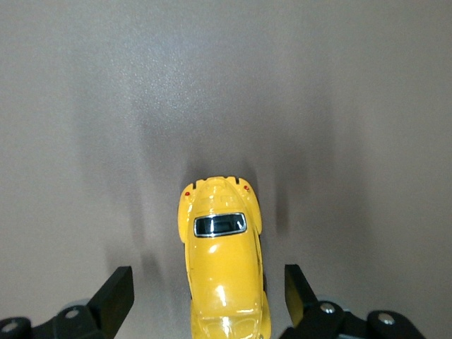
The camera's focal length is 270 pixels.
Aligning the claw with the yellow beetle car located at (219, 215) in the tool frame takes 0.6cm to the right and 3.9cm up.
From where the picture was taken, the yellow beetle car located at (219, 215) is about 14.1cm away.
